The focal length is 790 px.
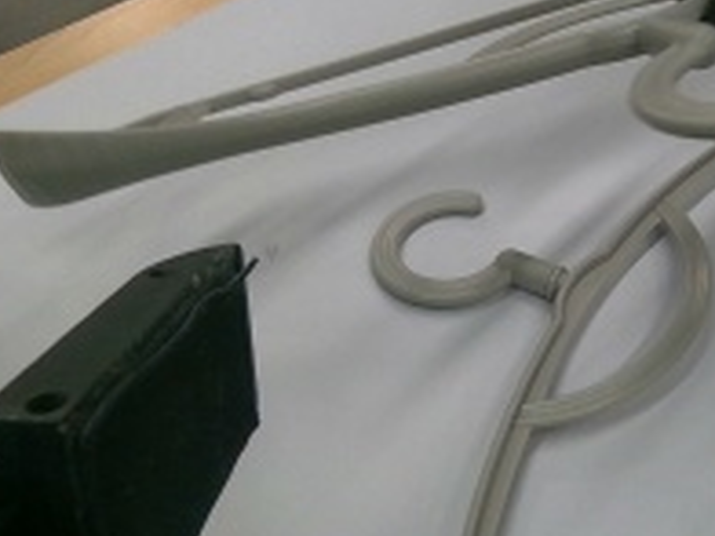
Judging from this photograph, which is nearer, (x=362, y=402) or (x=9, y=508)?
(x=9, y=508)

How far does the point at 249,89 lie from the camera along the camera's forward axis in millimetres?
414

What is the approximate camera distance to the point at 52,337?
0.316m

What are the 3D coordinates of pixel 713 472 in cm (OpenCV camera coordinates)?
(11.0, 6.4, 23.3)

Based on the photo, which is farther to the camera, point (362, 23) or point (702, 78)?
point (362, 23)

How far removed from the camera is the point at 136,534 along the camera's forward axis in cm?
7.6

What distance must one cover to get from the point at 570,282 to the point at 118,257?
18.5 cm

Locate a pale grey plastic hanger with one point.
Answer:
(625, 351)

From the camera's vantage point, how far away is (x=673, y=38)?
21.3cm

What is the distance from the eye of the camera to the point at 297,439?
0.267 metres

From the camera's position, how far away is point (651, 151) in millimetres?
342

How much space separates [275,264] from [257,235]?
0.065 feet

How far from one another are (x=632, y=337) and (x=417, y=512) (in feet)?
0.324

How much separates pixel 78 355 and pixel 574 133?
1.036 ft

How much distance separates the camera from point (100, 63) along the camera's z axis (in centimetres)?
44.8

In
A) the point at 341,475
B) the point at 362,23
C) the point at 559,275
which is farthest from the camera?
the point at 362,23

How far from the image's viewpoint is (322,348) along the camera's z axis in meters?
0.292

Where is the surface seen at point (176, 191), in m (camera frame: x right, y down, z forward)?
(-0.078, -0.034, 0.366)
